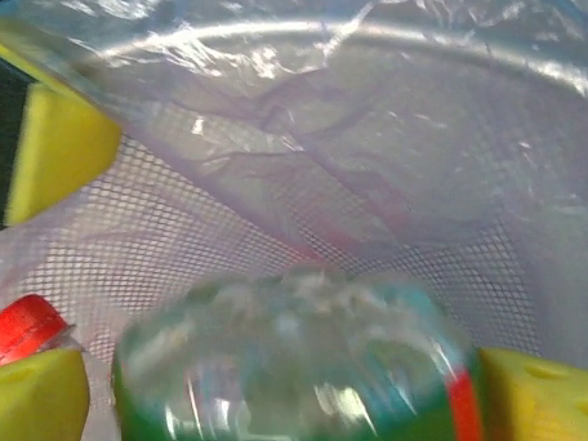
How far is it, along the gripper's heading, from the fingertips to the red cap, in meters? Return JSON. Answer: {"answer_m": 0.052}
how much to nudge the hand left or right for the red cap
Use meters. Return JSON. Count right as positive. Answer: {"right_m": -0.081}
